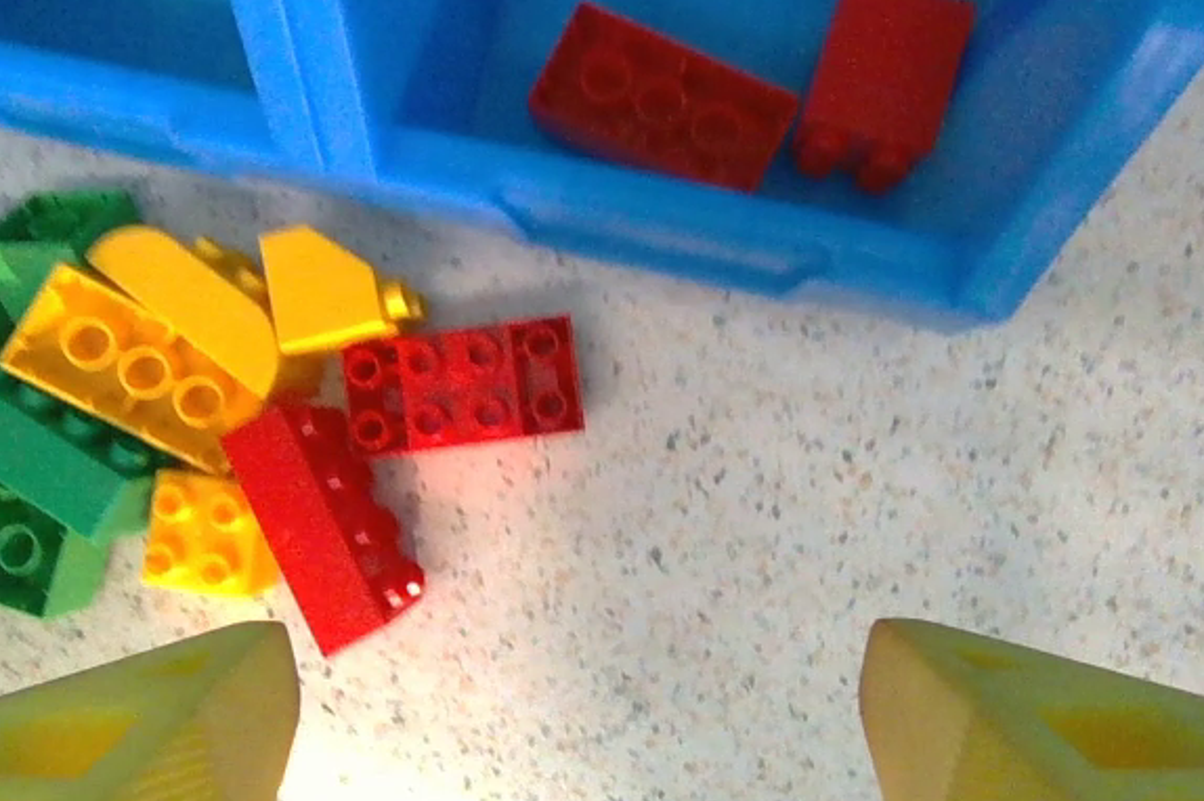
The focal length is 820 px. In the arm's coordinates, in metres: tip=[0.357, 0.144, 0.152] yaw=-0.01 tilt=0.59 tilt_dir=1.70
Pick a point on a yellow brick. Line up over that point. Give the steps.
Yellow brick: at (206, 539)
Going straight down, the gripper lands at: (621, 542)
Error right in the image ≈ -0.112 m
Error up in the image ≈ 0.003 m
Image right, in the arm's axes = (cos(yaw), sin(yaw)) = (cos(-0.01), sin(-0.01)) = (1.000, -0.010)
Image up, in the arm's axes = (-sin(yaw), cos(yaw)) = (0.010, 1.000)
Move = error right × image right + error up × image up = -0.112 × (1.000, -0.010) + 0.003 × (0.010, 1.000) = (-0.112, 0.004) m
New position = tip + move = (0.357, 0.144) + (-0.112, 0.004) = (0.245, 0.148) m
Distance to move = √((-0.112)² + 0.004²) = 0.112 m
Already lined up (within 0.02 m)? 0.112 ≥ 0.02, so no
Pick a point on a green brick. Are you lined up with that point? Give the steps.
Green brick: at (74, 466)
Going straight down, the gripper lands at: (621, 542)
Error right in the image ≈ -0.143 m
Error up in the image ≈ 0.023 m
Image right, in the arm's axes = (cos(yaw), sin(yaw)) = (cos(-0.01), sin(-0.01)) = (1.000, -0.010)
Image up, in the arm's axes = (-sin(yaw), cos(yaw)) = (0.010, 1.000)
Move = error right × image right + error up × image up = -0.143 × (1.000, -0.010) + 0.023 × (0.010, 1.000) = (-0.143, 0.024) m
New position = tip + move = (0.357, 0.144) + (-0.143, 0.024) = (0.214, 0.168) m
Distance to move = √((-0.143)² + 0.024²) = 0.145 m
Lined up (within 0.02 m)? 0.145 ≥ 0.02, so no
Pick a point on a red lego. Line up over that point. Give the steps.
Red lego: at (626, 93)
Going straight down, the gripper lands at: (621, 542)
Error right in the image ≈ 0.004 m
Error up in the image ≈ 0.118 m
Image right, in the arm's axes = (cos(yaw), sin(yaw)) = (cos(-0.01), sin(-0.01)) = (1.000, -0.010)
Image up, in the arm's axes = (-sin(yaw), cos(yaw)) = (0.010, 1.000)
Move = error right × image right + error up × image up = 0.004 × (1.000, -0.010) + 0.118 × (0.010, 1.000) = (0.005, 0.118) m
New position = tip + move = (0.357, 0.144) + (0.005, 0.118) = (0.362, 0.262) m
Distance to move = √(0.005² + 0.118²) = 0.118 m
Already lined up (within 0.02 m)? 0.118 ≥ 0.02, so no
